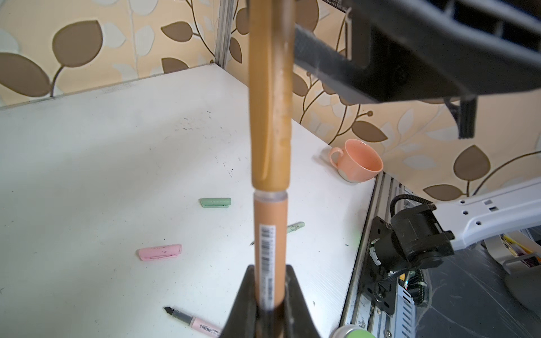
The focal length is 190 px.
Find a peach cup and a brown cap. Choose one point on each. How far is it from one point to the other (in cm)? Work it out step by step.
Peach cup: pixel (357, 165), depth ~ 48.7 cm
Brown cap: pixel (271, 102), depth ~ 5.2 cm
Difference across the image ~ 22.4 cm
Depth difference = 48.7 - 5.2 = 43.5 cm
Total distance = sqrt(difference across the image**2 + depth difference**2) = sqrt(22.4**2 + 43.5**2) = 48.9 cm
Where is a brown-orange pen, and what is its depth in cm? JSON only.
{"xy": [269, 234], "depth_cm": 6.2}
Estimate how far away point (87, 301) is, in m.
0.240
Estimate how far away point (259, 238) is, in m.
0.063
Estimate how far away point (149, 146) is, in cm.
41.1
